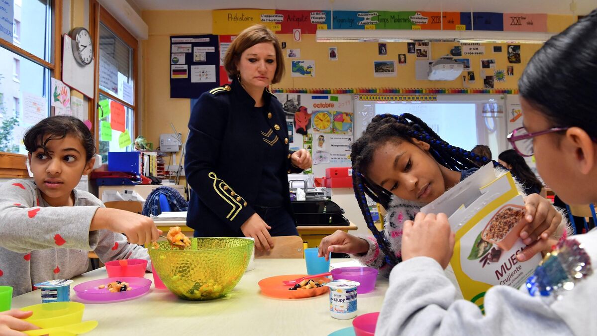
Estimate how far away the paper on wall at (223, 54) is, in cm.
487.9
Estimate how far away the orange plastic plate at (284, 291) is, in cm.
93.0
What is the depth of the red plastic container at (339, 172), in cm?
321.1
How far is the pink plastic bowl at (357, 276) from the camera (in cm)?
99.4
